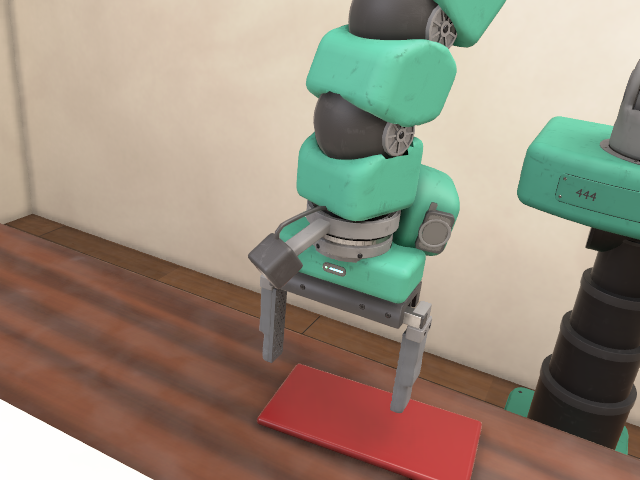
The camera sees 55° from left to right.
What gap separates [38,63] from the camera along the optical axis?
2303 millimetres

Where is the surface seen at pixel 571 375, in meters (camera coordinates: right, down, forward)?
(0.435, 0.234, 1.052)

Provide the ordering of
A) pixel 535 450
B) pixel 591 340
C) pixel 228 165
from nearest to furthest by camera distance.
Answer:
1. pixel 535 450
2. pixel 591 340
3. pixel 228 165

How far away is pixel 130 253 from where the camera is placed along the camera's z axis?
7.800 ft

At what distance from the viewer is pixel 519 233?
5.534 feet

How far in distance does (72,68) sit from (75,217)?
0.61 metres

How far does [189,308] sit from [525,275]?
4.175ft

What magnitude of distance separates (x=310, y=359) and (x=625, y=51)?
1.23 metres

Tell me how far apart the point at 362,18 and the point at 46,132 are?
232.2 cm

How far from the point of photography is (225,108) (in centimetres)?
198.8

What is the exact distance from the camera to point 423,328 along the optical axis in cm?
45.2

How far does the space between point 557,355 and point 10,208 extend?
2.25 m

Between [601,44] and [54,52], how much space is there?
1846 mm

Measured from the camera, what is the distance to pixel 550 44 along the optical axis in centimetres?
149.1

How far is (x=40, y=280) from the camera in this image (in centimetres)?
69.9

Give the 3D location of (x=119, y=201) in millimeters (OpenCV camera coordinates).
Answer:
(-776, -149, 2358)

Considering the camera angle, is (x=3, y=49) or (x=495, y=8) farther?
(x=3, y=49)

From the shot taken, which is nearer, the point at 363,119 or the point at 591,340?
the point at 363,119

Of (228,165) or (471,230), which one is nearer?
(471,230)

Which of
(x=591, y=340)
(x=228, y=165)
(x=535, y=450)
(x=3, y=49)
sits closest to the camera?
(x=535, y=450)

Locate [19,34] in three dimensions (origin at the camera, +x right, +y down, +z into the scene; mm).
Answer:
(-1133, -775, 2296)

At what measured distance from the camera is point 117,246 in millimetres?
2421

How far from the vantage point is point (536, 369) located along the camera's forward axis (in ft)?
5.92
